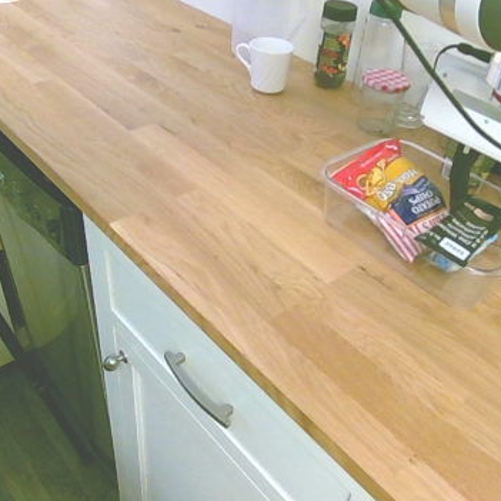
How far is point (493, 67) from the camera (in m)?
0.534
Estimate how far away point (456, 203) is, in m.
0.646
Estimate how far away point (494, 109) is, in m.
0.566
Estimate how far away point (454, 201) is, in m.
0.647
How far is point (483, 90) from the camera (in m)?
0.565
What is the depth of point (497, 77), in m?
0.528
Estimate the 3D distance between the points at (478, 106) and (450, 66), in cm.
5.1
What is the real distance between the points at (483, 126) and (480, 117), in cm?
0.9
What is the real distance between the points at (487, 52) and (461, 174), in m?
0.135
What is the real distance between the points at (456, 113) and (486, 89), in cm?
4.3
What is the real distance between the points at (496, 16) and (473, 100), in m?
0.171
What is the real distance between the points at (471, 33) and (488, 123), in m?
0.151
